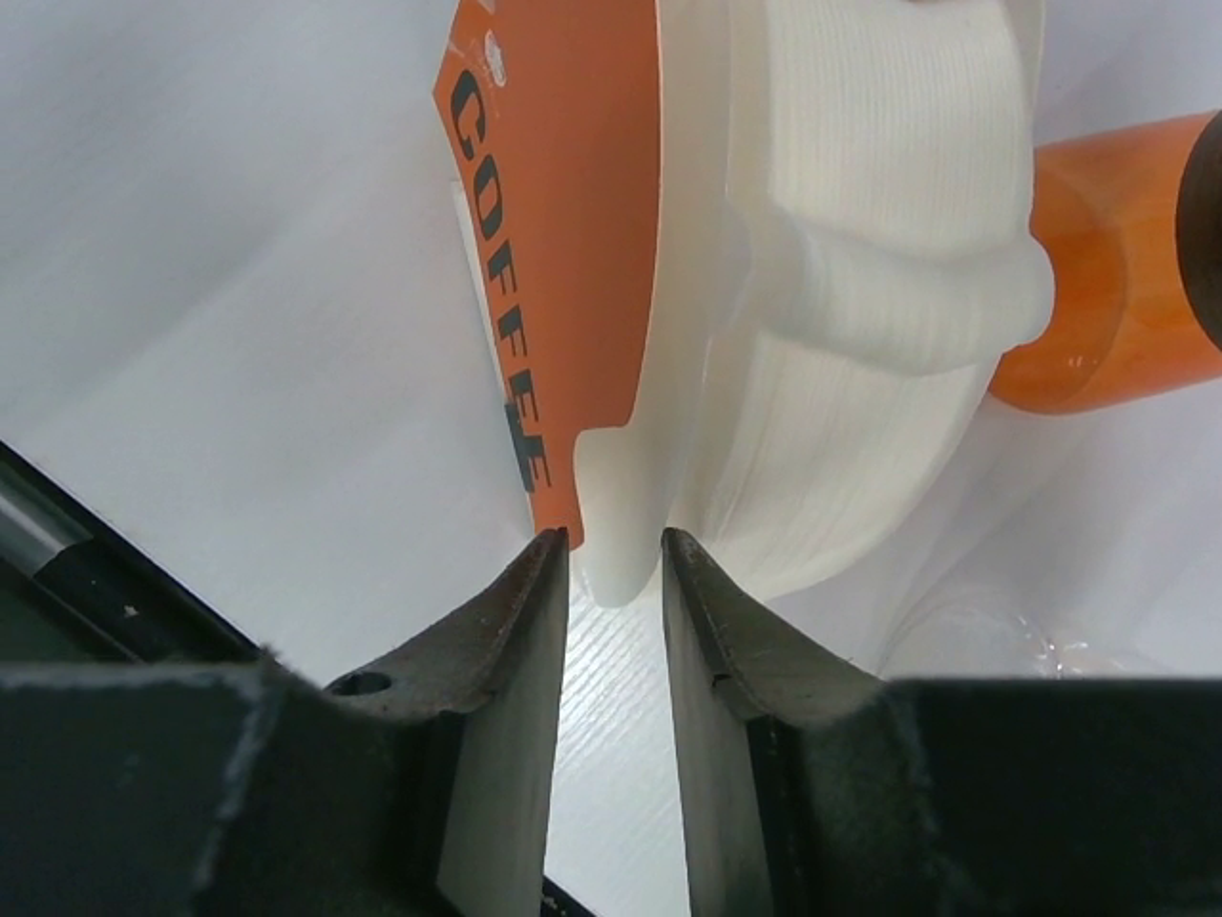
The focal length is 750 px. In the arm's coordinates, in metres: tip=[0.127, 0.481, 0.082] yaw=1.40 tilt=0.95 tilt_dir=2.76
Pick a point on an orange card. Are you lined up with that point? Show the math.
Orange card: pixel (564, 213)
Where the gripper would land, going straight down: (595, 541)
Gap right in the image ~ -0.011 m
Gap up in the image ~ 0.063 m
Image right, in the arm's axes = (cos(yaw), sin(yaw)) = (cos(1.40), sin(1.40)) = (0.170, 0.985)
Image up, in the arm's axes = (-sin(yaw), cos(yaw)) = (-0.985, 0.170)
Move = gap right * image right + gap up * image up = -0.011 * (0.170, 0.985) + 0.063 * (-0.985, 0.170) = (-0.064, 0.000) m
Goal = tip + move = (0.127, 0.481) + (-0.064, 0.000) = (0.063, 0.481) m
Length of the move = sqrt((-0.064)**2 + 0.000**2) = 0.064 m
Lined up (within 0.02 m)? 0.064 >= 0.02, so no
